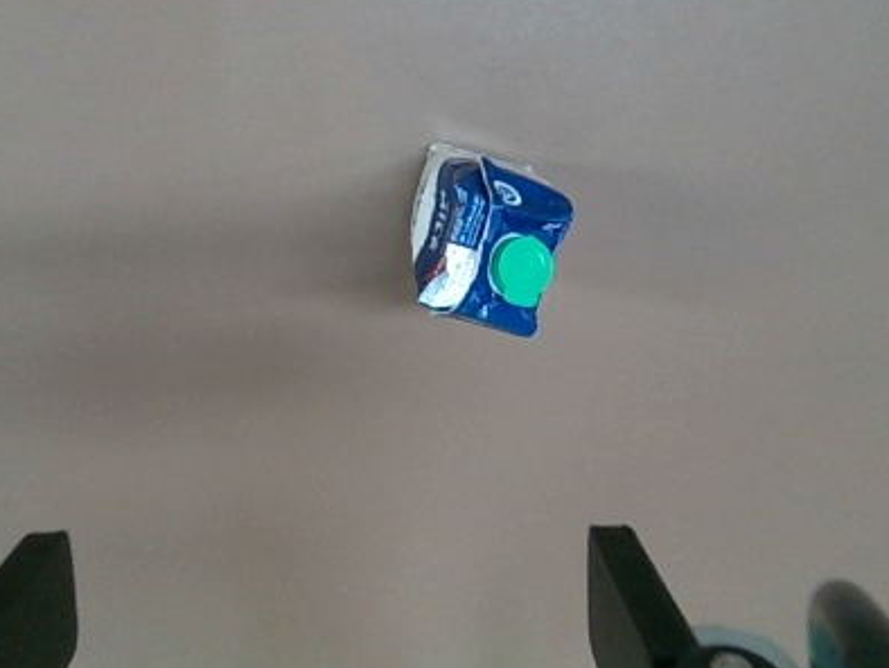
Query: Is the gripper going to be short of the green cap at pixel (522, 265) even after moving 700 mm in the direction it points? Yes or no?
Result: No
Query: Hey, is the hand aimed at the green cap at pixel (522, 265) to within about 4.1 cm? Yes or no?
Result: No
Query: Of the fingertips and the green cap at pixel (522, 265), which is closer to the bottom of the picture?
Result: The fingertips
